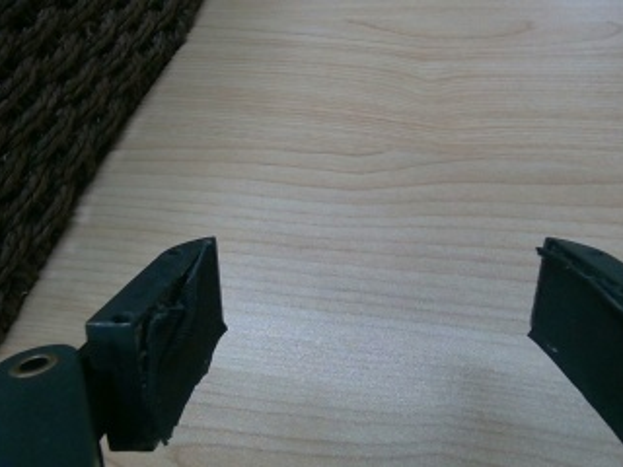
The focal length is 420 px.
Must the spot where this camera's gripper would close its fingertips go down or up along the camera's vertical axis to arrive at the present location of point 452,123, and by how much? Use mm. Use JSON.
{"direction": "up", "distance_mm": 57}

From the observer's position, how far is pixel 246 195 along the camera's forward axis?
188 millimetres

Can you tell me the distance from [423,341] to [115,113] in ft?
0.581

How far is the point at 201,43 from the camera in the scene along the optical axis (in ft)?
0.825

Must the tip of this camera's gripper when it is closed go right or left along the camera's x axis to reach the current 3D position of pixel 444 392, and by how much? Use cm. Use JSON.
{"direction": "right", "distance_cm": 2.6}

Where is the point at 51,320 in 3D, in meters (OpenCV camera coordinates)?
(-0.102, 0.034, 0.173)

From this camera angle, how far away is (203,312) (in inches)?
3.40

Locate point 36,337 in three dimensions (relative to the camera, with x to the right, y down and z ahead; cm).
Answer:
(-10.6, 4.0, 17.0)

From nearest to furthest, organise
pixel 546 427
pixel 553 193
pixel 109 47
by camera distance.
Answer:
1. pixel 546 427
2. pixel 553 193
3. pixel 109 47

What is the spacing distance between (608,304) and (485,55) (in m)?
0.176

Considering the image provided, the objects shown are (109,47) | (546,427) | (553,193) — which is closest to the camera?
(546,427)

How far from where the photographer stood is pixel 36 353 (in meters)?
0.066

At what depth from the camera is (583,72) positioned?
19.1 centimetres

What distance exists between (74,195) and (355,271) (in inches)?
5.23

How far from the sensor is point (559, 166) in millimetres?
168

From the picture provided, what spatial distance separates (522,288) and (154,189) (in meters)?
0.161

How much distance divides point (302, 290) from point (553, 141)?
4.89 inches

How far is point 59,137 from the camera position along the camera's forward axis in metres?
0.183

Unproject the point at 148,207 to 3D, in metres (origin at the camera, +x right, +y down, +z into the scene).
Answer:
(-0.072, -0.012, 0.194)

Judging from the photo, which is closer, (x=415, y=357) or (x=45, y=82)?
(x=415, y=357)

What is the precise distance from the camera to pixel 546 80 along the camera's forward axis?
19.2 centimetres

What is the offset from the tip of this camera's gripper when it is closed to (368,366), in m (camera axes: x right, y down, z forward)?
(0.003, 0.038, 0.030)

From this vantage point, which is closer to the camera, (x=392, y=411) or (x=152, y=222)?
(x=392, y=411)

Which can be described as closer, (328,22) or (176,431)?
(176,431)

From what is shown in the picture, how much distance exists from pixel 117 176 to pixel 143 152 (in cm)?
1.7

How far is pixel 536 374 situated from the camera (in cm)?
13.1

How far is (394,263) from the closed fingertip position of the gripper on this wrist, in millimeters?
50
